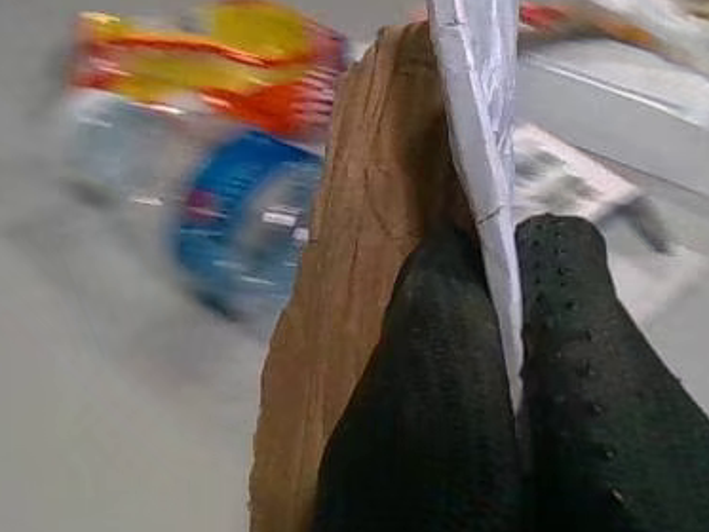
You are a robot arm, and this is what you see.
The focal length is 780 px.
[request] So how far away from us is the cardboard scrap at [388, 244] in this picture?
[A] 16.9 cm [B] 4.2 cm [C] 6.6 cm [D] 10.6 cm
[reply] [D]
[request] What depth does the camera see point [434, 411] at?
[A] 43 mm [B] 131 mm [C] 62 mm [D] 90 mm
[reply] [C]
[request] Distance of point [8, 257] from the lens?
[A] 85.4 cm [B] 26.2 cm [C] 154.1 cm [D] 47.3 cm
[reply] [B]
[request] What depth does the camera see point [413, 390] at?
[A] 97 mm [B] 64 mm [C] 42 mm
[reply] [B]
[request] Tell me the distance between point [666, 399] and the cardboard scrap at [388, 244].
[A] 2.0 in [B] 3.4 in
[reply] [A]
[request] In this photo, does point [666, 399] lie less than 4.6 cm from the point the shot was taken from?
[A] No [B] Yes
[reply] [A]
